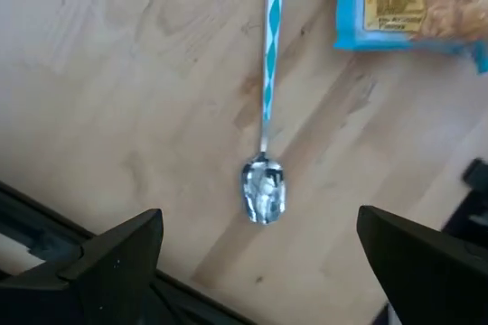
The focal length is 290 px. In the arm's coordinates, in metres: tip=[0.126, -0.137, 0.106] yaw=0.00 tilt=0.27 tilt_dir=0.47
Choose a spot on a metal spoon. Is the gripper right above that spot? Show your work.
Metal spoon: pixel (261, 175)
Going straight down, the gripper lands at: (207, 157)
Offset right in the image ~ 0.041 m
Offset up in the image ~ -0.016 m
Image right, in the arm's axes = (cos(yaw), sin(yaw)) = (cos(0.00), sin(0.00)) = (1.000, 0.000)
Image up, in the arm's axes = (-sin(yaw), cos(yaw)) = (0.000, 1.000)
Move = offset right * image right + offset up * image up = 0.041 * (1.000, 0.000) + (-0.016) * (0.000, 1.000) = (0.041, -0.016) m
Goal = tip + move = (0.126, -0.137) + (0.041, -0.016) = (0.167, -0.153) m
Distance to move = sqrt(0.041**2 + (-0.016)**2) = 0.044 m
Lined up (within 0.02 m)? 0.044 >= 0.02, so no
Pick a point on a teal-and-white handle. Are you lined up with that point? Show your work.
Teal-and-white handle: pixel (269, 62)
Going straight down, the gripper lands at: (207, 157)
Offset right in the image ~ 0.048 m
Offset up in the image ~ 0.068 m
Image right, in the arm's axes = (cos(yaw), sin(yaw)) = (cos(0.00), sin(0.00)) = (1.000, 0.000)
Image up, in the arm's axes = (-sin(yaw), cos(yaw)) = (0.000, 1.000)
Move = offset right * image right + offset up * image up = 0.048 * (1.000, 0.000) + 0.068 * (0.000, 1.000) = (0.048, 0.068) m
Goal = tip + move = (0.126, -0.137) + (0.048, 0.068) = (0.174, -0.069) m
Distance to move = sqrt(0.048**2 + 0.068**2) = 0.083 m
Lined up (within 0.02 m)? 0.083 >= 0.02, so no
